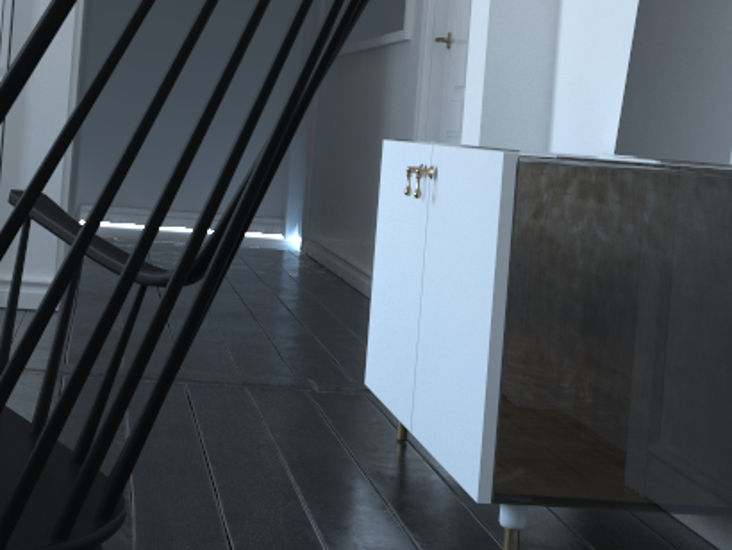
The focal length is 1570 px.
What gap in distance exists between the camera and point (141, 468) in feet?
11.0

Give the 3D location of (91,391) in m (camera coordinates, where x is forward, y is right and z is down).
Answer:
(4.21, -0.73, 0.31)

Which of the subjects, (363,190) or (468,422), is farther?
(363,190)

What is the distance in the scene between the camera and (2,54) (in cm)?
558

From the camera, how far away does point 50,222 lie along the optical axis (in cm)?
187

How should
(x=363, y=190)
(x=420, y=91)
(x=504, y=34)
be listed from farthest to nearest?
(x=363, y=190)
(x=420, y=91)
(x=504, y=34)

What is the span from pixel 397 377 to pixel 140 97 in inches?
285

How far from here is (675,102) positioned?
134 inches

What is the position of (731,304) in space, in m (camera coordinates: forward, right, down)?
(8.54, 1.92, 0.14)

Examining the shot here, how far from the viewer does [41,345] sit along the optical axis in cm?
493

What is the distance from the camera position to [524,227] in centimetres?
750

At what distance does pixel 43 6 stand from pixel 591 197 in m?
3.13

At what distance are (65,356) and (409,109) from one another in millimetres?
2247

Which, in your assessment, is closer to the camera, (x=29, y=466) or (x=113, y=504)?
(x=29, y=466)

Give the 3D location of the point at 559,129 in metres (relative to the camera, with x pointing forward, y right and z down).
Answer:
(4.39, 0.54, -0.41)

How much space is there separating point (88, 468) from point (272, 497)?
66.8 inches

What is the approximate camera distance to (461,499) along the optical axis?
3369mm

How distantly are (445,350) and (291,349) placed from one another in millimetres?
2257

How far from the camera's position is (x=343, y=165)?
824cm

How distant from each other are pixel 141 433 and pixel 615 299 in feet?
21.2

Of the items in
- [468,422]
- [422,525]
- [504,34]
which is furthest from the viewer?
[504,34]

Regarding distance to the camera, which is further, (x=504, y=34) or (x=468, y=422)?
(x=504, y=34)

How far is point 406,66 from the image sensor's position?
21.9 feet
